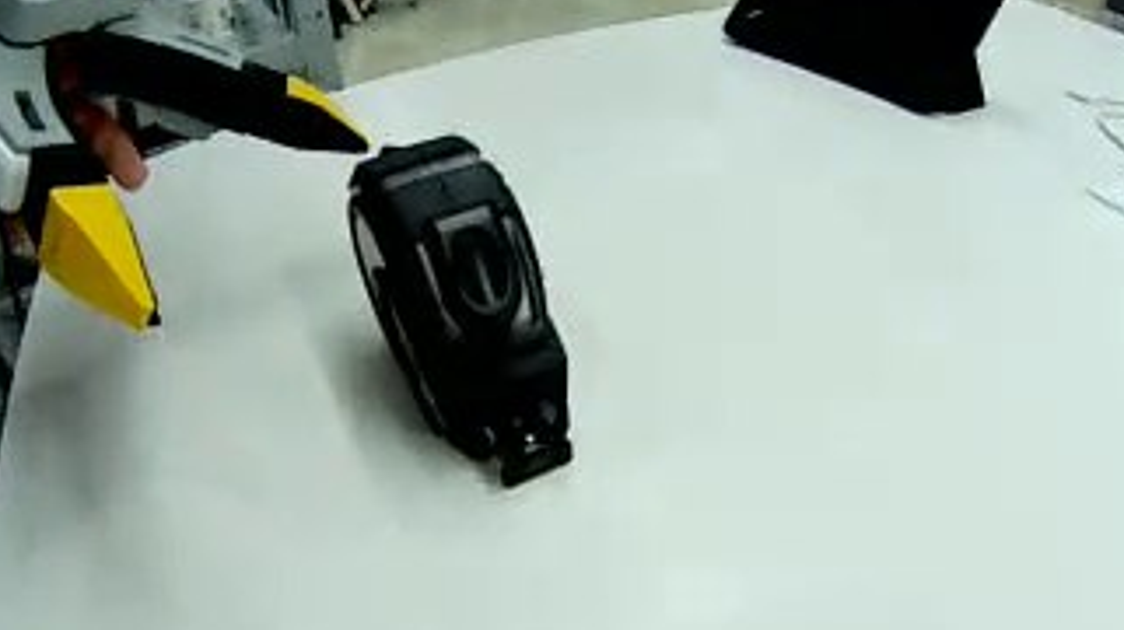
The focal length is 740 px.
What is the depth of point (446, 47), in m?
3.233
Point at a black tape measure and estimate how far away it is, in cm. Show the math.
Pixel: (446, 253)
Opposite edges: (410, 146), (522, 482)
Apparent span = √((522 − 410)² + (482 − 146)²) = 354 px
Real span ≈ 10.8 cm
Distance from the camera = focal length × real span / apparent span = 740 × 10.8 / 354 = 22.6 cm
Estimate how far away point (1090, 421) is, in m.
0.214
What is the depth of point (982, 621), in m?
0.166
